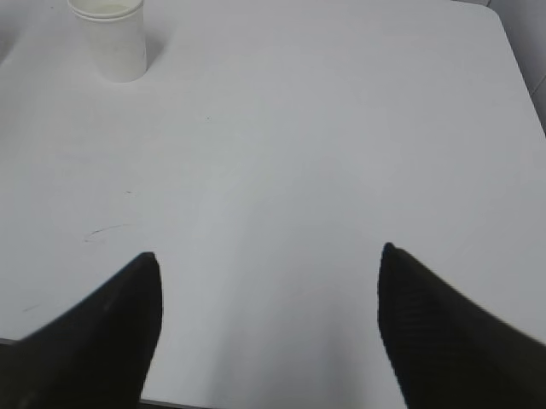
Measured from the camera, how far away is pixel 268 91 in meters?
0.49

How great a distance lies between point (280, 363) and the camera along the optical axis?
0.31 meters

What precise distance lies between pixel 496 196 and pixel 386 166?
11.2 centimetres

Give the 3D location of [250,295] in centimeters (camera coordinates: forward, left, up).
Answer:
(33.9, 2.0, -8.6)

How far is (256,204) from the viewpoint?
39.4 centimetres

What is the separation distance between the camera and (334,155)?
440 mm

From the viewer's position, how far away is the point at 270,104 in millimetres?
479

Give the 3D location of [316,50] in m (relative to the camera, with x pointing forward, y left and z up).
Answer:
(0.550, -0.055, 0.181)

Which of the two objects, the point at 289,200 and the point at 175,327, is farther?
the point at 289,200

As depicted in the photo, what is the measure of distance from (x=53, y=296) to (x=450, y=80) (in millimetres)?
499

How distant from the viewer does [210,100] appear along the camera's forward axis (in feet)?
1.55

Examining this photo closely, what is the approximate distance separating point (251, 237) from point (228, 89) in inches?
7.84

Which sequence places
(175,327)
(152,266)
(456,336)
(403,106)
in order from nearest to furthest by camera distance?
1. (456,336)
2. (152,266)
3. (175,327)
4. (403,106)

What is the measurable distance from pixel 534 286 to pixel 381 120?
224 mm

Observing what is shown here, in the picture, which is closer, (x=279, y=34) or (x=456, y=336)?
(x=456, y=336)

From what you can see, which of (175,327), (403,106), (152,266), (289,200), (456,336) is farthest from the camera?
(403,106)

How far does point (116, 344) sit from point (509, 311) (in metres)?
0.36

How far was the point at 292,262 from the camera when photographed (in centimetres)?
36.0

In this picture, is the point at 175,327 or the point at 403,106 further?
the point at 403,106

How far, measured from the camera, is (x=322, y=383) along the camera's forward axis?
0.30 metres

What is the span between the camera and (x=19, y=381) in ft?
0.21

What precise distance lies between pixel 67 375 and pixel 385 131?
44.1 cm

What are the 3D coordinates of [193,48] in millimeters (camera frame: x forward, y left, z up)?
(527, 102, 177)
